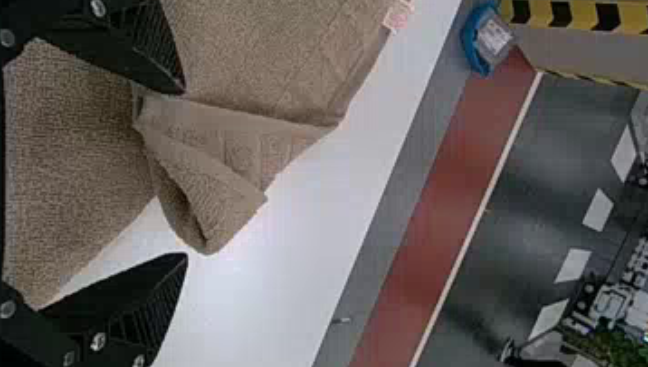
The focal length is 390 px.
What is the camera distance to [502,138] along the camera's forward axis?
2.578 metres

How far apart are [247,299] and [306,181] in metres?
0.113

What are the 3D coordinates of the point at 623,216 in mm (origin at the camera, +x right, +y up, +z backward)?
(6234, -679, -7976)

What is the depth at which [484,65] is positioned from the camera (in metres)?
1.916

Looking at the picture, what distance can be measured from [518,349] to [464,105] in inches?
186.02

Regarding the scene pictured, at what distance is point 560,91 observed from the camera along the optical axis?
9.971 ft

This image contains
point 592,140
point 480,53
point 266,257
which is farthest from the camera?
point 592,140

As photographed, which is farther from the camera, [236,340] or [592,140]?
[592,140]

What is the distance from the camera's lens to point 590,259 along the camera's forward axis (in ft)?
23.073

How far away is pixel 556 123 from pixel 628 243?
314.67 inches

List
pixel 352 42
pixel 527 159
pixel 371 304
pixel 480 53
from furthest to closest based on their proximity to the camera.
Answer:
pixel 527 159 → pixel 371 304 → pixel 480 53 → pixel 352 42

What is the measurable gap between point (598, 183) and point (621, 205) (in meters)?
2.892

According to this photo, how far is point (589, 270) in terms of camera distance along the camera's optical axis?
7.347 meters

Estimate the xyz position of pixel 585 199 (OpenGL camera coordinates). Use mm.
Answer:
(3463, -216, -5090)

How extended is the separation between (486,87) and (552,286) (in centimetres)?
460.0

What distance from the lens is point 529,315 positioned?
514.0 cm

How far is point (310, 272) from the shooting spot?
382 mm

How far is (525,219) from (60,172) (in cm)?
394.9

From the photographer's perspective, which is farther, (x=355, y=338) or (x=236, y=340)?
(x=355, y=338)

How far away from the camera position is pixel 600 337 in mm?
7242

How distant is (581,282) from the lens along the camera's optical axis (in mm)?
7297

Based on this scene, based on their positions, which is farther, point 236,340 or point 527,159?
point 527,159

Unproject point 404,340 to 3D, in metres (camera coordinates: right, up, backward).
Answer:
(0.539, -1.051, -2.636)
